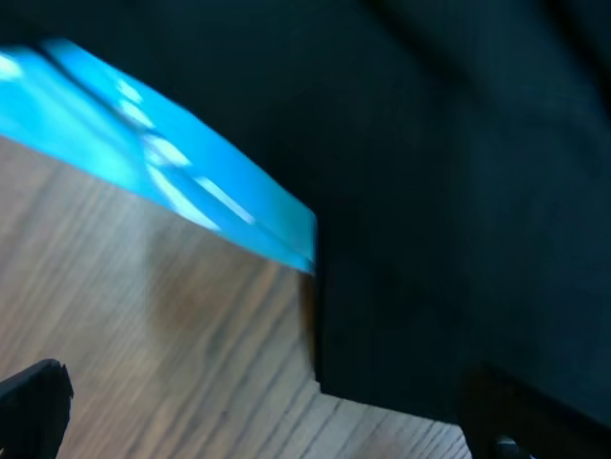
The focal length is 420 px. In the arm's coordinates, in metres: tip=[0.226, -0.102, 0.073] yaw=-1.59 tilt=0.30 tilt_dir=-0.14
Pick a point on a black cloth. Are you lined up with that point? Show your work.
Black cloth: at (456, 121)
Spot straight below the gripper: (256, 287)
Gap right in the picture ~ 0.077 m
Gap up in the picture ~ 0.068 m
Picture right, in the arm's axes = (cos(yaw), sin(yaw)) = (cos(-1.59), sin(-1.59)) = (-0.019, -1.000)
Picture up, in the arm's axes = (-sin(yaw), cos(yaw)) = (1.000, -0.019)
Move = gap right * picture right + gap up * picture up = 0.077 * (-0.019, -1.000) + 0.068 * (1.000, -0.019) = (0.067, -0.078) m
Goal = tip + move = (0.226, -0.102) + (0.067, -0.078) = (0.293, -0.180) m
Length of the move = sqrt(0.067**2 + (-0.078)**2) = 0.103 m
Lined up (within 0.02 m)? 0.103 >= 0.02, so no
